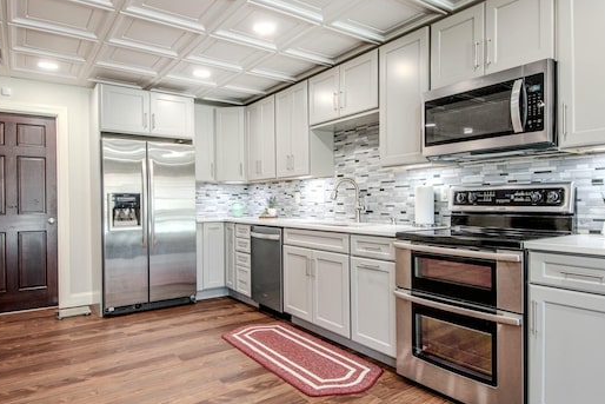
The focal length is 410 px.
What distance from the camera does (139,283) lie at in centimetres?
425

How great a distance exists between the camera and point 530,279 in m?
1.96

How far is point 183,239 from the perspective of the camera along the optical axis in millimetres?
4505

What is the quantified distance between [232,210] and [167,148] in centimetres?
121

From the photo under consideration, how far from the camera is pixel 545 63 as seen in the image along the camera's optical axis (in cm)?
219

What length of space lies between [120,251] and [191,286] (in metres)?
0.85

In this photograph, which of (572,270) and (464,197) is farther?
(464,197)

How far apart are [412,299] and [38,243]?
3920mm

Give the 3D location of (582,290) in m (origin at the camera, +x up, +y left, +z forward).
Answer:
(-0.39, -1.22, 1.80)

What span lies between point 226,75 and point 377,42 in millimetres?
1582

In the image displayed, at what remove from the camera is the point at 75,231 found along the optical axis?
14.6 ft

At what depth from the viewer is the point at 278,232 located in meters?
3.83

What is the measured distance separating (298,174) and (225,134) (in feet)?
4.46

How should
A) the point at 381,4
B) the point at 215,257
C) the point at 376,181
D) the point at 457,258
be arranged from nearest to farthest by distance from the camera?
the point at 457,258 → the point at 381,4 → the point at 376,181 → the point at 215,257

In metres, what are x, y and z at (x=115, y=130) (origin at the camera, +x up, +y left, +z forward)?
(0.73, 1.89, 4.19)

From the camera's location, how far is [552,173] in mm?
2474

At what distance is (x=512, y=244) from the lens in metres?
2.00

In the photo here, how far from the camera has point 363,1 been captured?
2636 millimetres

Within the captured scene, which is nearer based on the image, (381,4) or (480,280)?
(480,280)

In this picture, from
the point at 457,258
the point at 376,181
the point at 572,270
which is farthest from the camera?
the point at 376,181

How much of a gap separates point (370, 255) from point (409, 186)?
0.85m

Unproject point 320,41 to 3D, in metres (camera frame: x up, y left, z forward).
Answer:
(1.28, -0.15, 3.30)

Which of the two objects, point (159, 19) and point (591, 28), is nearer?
point (591, 28)
